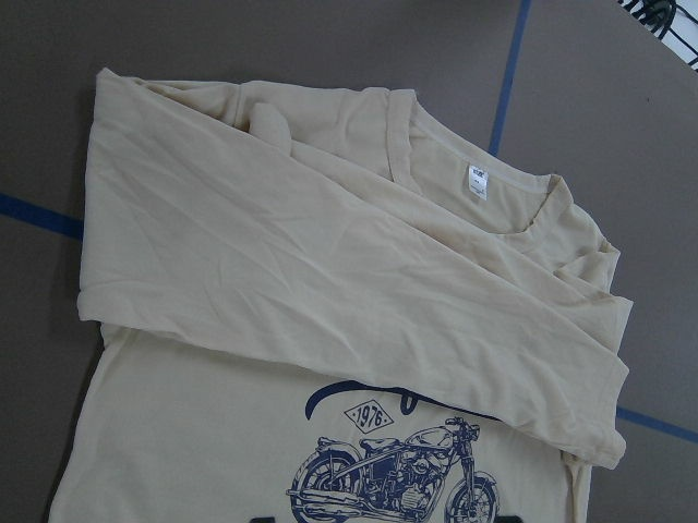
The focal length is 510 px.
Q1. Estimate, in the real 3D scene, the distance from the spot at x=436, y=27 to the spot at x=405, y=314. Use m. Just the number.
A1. 0.229

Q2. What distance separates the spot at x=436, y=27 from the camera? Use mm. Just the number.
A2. 400

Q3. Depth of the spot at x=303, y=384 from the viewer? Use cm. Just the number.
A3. 32.3

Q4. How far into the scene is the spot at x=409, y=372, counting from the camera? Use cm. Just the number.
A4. 35.0

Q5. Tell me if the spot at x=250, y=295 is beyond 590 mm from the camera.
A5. No

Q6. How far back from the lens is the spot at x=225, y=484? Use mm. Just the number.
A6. 294

